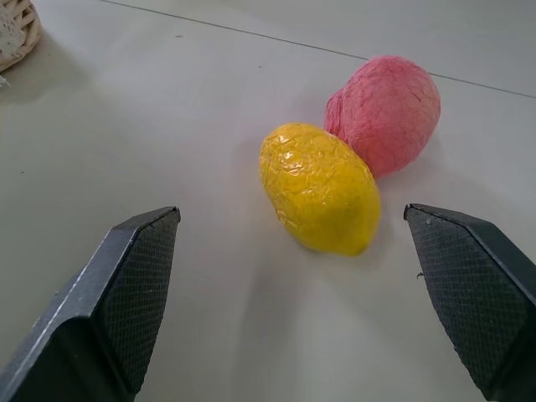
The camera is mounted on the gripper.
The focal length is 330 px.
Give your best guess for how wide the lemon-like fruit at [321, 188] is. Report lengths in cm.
4.4
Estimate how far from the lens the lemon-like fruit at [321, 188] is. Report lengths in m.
0.132
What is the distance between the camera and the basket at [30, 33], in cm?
24.5
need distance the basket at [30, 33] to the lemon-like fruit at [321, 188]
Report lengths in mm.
257
